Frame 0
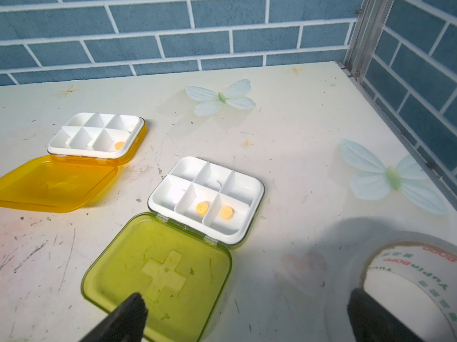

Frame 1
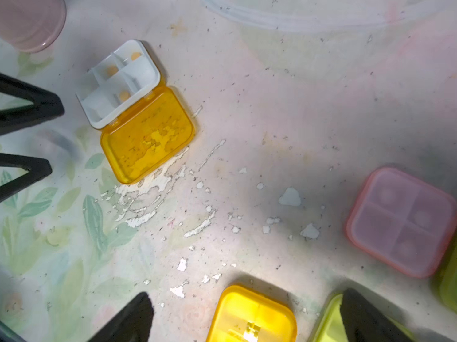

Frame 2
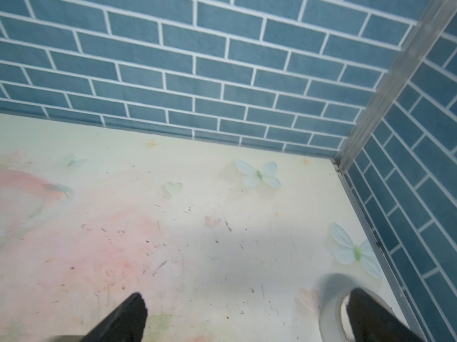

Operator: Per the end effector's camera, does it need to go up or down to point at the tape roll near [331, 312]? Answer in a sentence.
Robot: Head down to aim at the tape roll near [331, 312].
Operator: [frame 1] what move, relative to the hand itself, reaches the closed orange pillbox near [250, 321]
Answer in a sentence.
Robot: It's 0.007 m right, 0.096 m down and 0.048 m forward.
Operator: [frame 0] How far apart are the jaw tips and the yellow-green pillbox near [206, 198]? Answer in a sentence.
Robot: Distance is 0.107 m.
